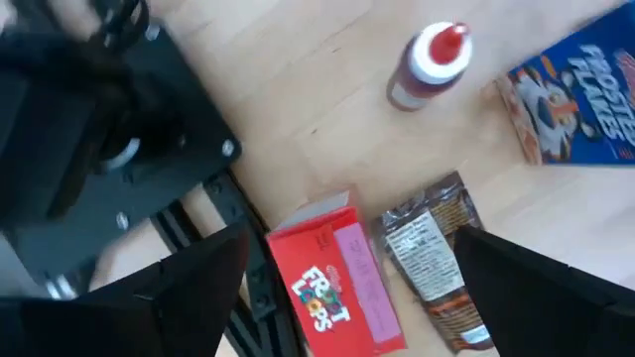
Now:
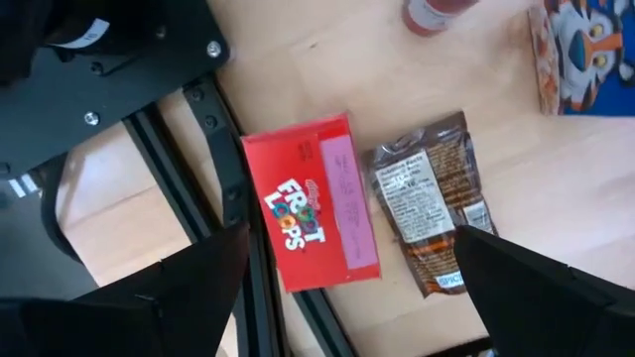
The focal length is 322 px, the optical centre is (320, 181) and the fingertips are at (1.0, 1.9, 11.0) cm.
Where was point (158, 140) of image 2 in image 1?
[180, 229]
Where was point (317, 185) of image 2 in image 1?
[337, 269]
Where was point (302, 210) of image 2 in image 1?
[326, 294]
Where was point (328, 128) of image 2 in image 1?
[340, 218]
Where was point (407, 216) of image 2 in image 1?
[422, 275]
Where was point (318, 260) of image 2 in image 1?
[347, 338]
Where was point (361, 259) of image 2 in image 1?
[386, 331]
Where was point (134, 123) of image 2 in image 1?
[159, 218]
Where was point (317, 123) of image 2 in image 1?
[330, 215]
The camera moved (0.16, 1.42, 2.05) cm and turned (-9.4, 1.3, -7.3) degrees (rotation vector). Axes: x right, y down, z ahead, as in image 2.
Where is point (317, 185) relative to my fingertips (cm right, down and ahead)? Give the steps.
Match in image 1: (337, 269)
Lens distortion: small
Without the rotation = (337, 269) rotated by (9.4, -1.3, 7.3) degrees = (322, 215)
Shift in y = 215 - 185 = 30 px
Pixels from centre = 215 - 181 = 34 px
Depth = (focal length × move down - pixels from centre × move ahead) / shift = (322 × 1.42 - 34 × 2.05) / 30 = (457.24 - 69.7) / 30 = 387.54 / 30 = 12.9 cm
Right of the camera = (x - centre x) × depth / focal length = (317 - 320) × 12.9 / 322 = -0.1 cm
Down from the camera = (y - centre y) × depth / focal length = (185 - 181) × 12.9 / 322 = 0.2 cm
From the fingertips = (right, down, depth) - fingertips = (-0.1, 0.2, 12.9) - (1.0, 1.9, 11.0) = (-1.1, -1.7, 1.9) cm
If I closed now, would that point be between the fingertips? no
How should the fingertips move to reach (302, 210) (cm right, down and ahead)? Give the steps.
Match in image 1: (326, 294)
Lens distortion: small
Without the rotation = (326, 294) rotated by (9.4, -1.3, 7.3) degrees = (308, 237)
Shift in y = 237 - 210 = 27 px
Pixels from centre = 237 - 181 = 56 px
Depth = (focal length × move down - pixels from centre × move ahead) / shift = (322 × 1.42 - 56 × 2.05) / 27 = (457.24 - 114.8) / 27 = 342.44 / 27 = 12.7 cm
Right of the camera = (x - centre x) × depth / focal length = (302 - 320) × 12.7 / 322 = -0.7 cm
Down from the camera = (y - centre y) × depth / focal length = (210 - 181) × 12.7 / 322 = 1.1 cm
From the fingertips = (right, down, depth) - fingertips = (-0.7, 1.1, 12.7) - (1.0, 1.9, 11.0) = (-1.7, -0.8, 1.7) cm
If I closed now, would that point be between the fingertips? no
